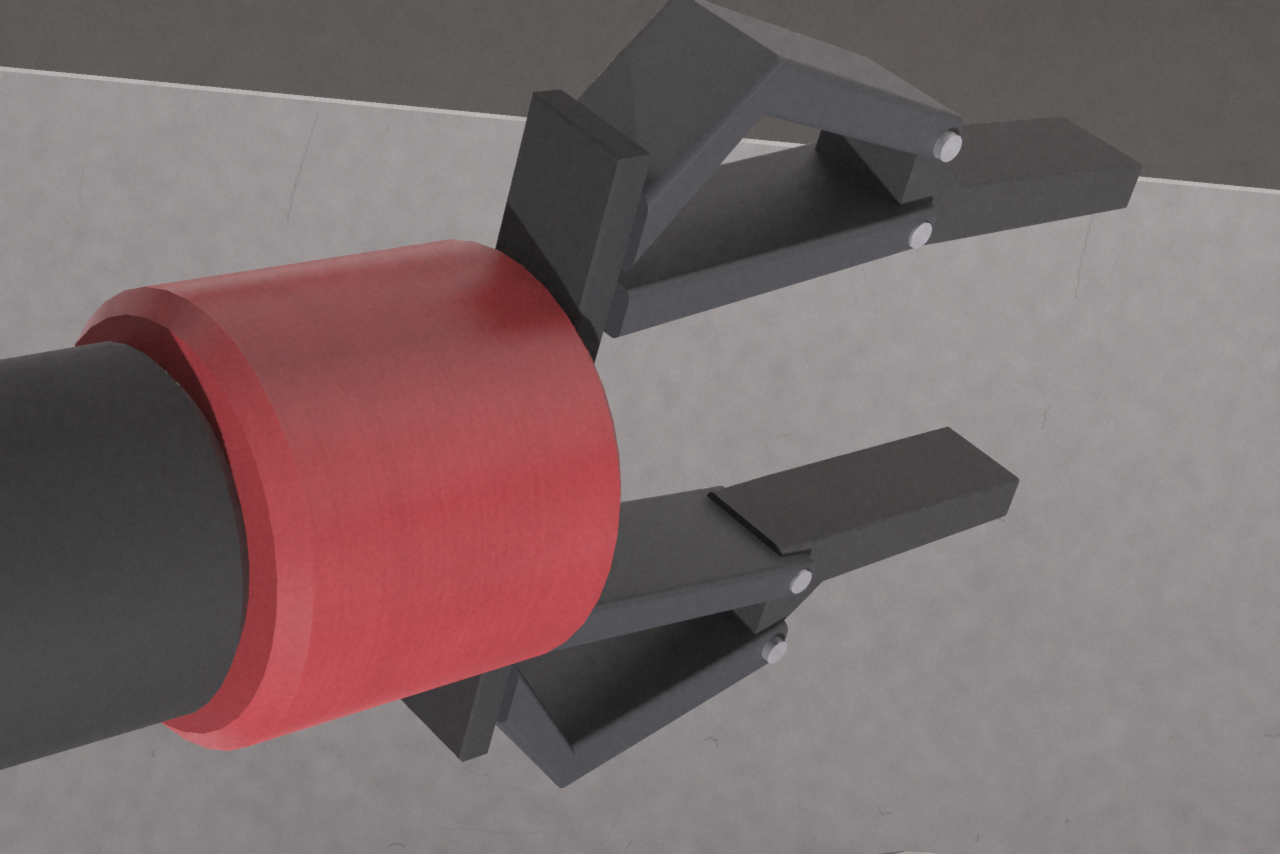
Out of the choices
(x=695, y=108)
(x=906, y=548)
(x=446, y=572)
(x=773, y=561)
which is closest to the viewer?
(x=446, y=572)

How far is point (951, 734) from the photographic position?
25.76 inches

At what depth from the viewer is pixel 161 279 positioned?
68.0 cm

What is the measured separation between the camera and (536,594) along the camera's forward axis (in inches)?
12.37

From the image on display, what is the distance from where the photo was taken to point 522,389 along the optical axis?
0.309m

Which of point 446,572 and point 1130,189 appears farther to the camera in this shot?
point 1130,189

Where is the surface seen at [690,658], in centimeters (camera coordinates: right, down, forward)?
(0.9, 3.9, 39.6)

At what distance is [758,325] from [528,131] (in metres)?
0.357

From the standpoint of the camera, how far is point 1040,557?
2.179 ft

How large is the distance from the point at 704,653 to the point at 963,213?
8.6 cm

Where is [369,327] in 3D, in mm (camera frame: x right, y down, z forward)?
(-35, -13, 301)

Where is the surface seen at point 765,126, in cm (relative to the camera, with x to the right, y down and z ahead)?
(5.2, -12.5, 97.9)

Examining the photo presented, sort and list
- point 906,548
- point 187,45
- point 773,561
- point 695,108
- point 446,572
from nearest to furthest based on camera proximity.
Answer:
point 446,572, point 695,108, point 773,561, point 906,548, point 187,45

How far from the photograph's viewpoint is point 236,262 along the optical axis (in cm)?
68.1

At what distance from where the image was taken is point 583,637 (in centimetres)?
36.1

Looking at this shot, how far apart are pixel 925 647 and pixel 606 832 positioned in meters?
0.103

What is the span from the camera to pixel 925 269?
2.234 ft

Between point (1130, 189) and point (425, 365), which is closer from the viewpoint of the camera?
point (425, 365)

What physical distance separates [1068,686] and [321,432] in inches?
16.09

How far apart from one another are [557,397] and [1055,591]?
37.7cm

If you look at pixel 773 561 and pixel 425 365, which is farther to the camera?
pixel 773 561

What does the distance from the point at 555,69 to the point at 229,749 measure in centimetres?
65.7

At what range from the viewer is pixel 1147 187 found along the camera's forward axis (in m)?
0.686
